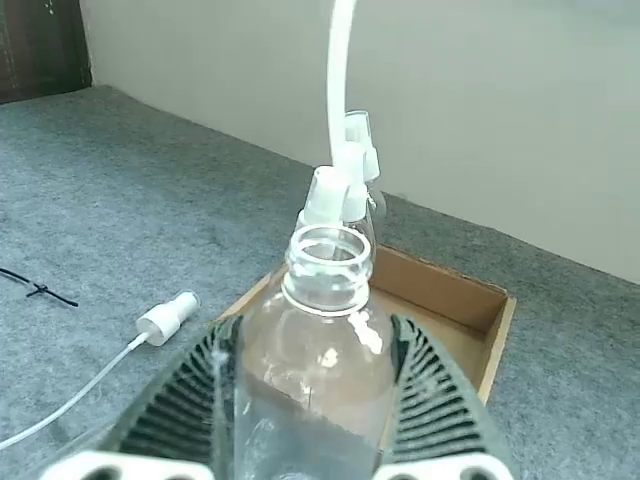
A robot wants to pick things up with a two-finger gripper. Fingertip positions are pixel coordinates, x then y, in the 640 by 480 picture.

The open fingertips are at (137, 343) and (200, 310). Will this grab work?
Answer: No

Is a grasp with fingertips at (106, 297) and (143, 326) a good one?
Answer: No

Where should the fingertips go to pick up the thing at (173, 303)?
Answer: [[123, 352], [205, 297]]

